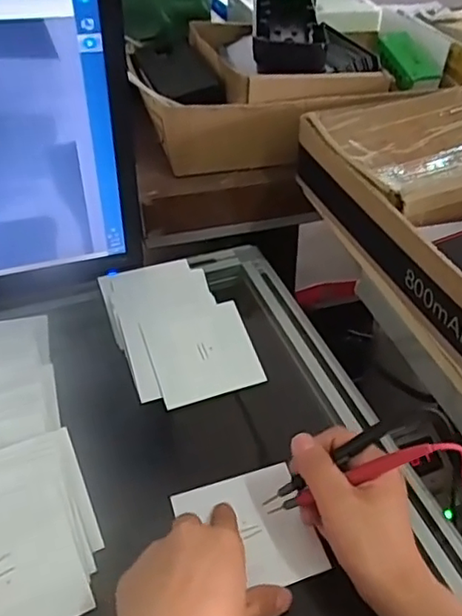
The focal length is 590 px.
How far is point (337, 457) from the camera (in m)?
0.395
